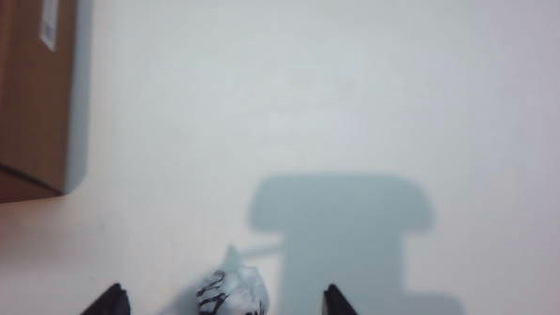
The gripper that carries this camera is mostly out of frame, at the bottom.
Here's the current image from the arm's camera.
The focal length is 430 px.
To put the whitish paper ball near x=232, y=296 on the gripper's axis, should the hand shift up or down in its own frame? down
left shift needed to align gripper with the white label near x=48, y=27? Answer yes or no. yes
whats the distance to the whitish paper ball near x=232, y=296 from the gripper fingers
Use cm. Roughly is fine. 9 cm
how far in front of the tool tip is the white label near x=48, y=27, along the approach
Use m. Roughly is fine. 0.14 m
